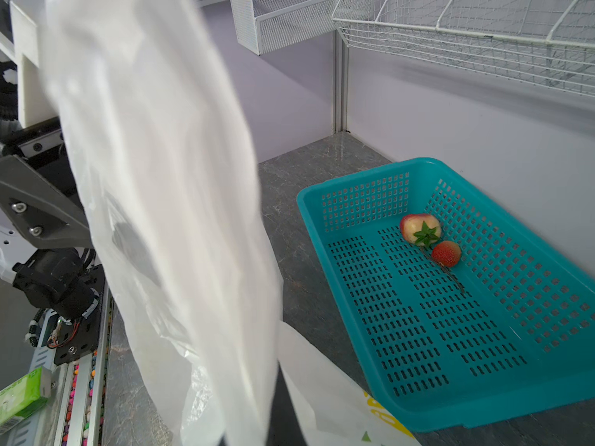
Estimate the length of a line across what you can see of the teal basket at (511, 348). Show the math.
Physical size ≈ 36.2 cm
Edge pixels: (437, 160), (507, 418)
Size in pixels = √((507 − 437)² + (418 − 160)²) = 267 px
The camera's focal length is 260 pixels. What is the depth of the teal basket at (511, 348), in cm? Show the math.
Depth = focal length × physical size / size in pixels = 260 × 36.2 / 267 = 35.3 cm
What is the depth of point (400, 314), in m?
0.40
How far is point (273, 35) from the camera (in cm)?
51.0
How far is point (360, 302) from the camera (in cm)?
42.3
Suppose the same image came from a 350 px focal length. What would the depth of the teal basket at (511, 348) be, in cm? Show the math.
Depth = focal length × physical size / size in pixels = 350 × 36.2 / 267 = 47.5 cm
